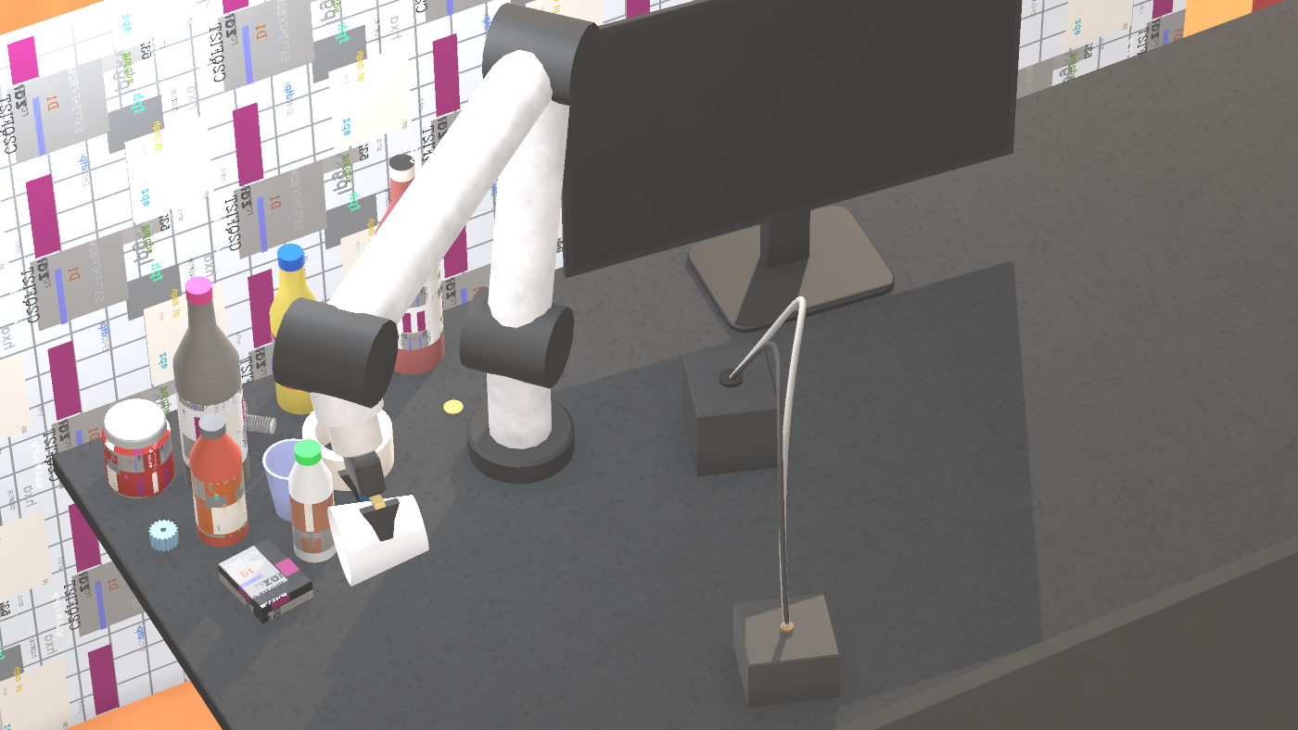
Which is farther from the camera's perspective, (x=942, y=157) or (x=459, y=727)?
(x=942, y=157)

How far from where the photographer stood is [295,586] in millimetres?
5264

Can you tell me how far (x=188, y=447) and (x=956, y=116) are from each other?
3.342 feet

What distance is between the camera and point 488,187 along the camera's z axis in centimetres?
506.6

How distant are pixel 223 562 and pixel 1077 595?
97.2 cm

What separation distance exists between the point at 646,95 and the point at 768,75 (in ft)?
0.51

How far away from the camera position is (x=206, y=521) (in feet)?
17.47

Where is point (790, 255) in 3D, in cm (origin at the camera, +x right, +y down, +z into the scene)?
(17.3, -13.4, 567.7)

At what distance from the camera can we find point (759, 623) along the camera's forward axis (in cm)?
515.7

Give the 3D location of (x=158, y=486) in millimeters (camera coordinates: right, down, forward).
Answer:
(-570, 142, 5397)

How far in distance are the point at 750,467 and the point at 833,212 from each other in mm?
461

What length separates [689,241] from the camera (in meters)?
5.58

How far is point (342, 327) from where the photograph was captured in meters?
4.89

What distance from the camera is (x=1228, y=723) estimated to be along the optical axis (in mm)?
4811

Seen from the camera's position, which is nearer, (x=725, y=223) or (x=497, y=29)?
(x=497, y=29)

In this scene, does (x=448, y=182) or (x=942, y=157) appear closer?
(x=448, y=182)

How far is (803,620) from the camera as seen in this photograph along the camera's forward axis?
5.16 metres
